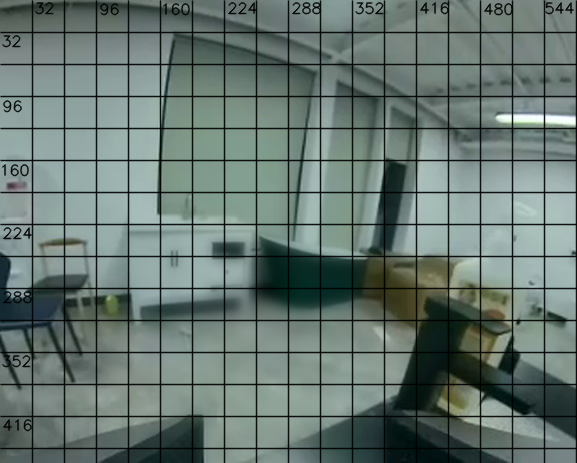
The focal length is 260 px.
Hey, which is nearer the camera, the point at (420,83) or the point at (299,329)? The point at (299,329) is the nearer one.
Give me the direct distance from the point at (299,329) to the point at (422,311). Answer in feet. About 4.0 feet, straight-line.
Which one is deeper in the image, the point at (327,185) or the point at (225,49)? The point at (327,185) is the more distant one.
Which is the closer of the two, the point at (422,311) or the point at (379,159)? Pretty sure it's the point at (422,311).
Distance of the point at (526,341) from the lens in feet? Depth: 7.0 feet.
